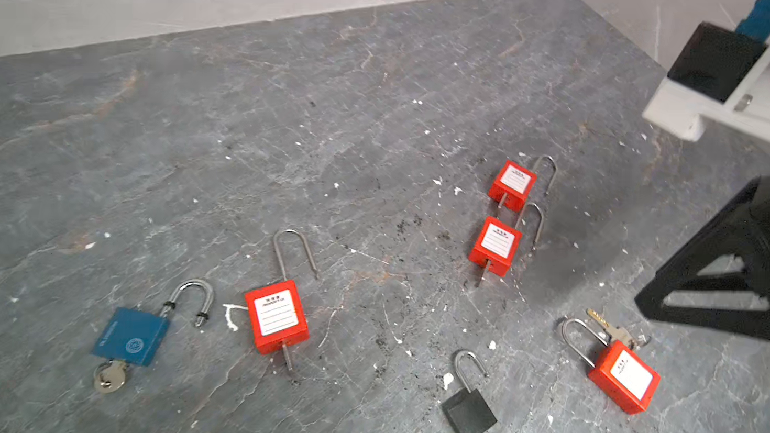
direction to move the red padlock located at column 514, row 181 to reach the blue padlock located at column 133, row 334, left or right: left
the on-screen vertical direction for getting the red padlock located at column 514, row 181 to the lock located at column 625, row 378 is down
In image terms, the vertical direction the red padlock located at column 514, row 181 must move to reach the blue padlock located at column 133, row 334 is down.
Carrying the lock to the blue padlock located at column 133, row 334 means a horizontal move to the left in the frame.
the depth move for the blue padlock located at column 133, row 334 to reach the red padlock located at column 514, row 181, relative to the camera, is farther
